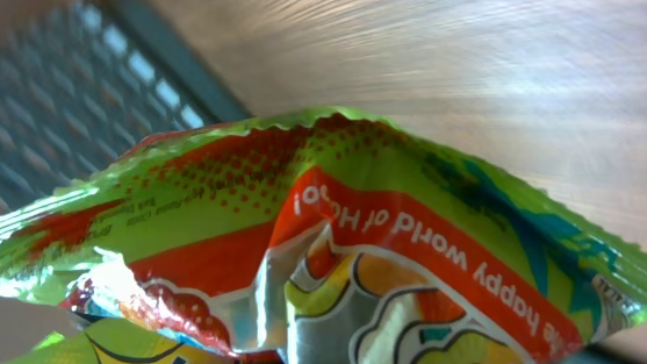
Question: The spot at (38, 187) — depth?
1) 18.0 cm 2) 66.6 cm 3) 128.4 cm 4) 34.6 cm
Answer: 4) 34.6 cm

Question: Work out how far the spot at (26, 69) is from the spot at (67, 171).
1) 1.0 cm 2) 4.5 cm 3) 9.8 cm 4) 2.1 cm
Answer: 3) 9.8 cm

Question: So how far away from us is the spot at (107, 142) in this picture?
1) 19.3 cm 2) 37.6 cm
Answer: 2) 37.6 cm

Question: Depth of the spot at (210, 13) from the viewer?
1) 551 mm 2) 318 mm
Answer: 2) 318 mm

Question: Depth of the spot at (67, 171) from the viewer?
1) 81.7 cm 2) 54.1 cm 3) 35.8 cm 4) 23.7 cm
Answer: 3) 35.8 cm

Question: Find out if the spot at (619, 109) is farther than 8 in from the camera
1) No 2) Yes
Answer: 1) No

